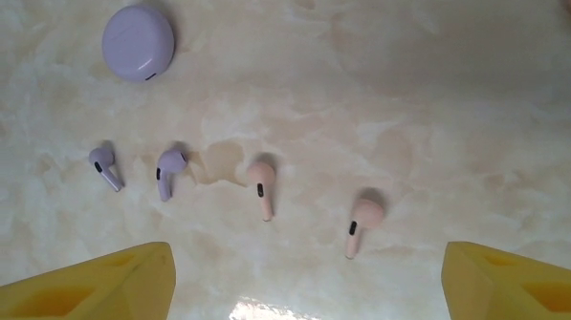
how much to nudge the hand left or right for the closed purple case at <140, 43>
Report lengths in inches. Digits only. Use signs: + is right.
-4.0

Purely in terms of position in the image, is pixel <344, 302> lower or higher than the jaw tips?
Lower.

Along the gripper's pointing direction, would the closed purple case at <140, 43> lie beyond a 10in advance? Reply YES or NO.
NO.

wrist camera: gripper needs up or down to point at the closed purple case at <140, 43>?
up

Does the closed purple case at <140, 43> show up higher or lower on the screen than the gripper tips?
Higher.

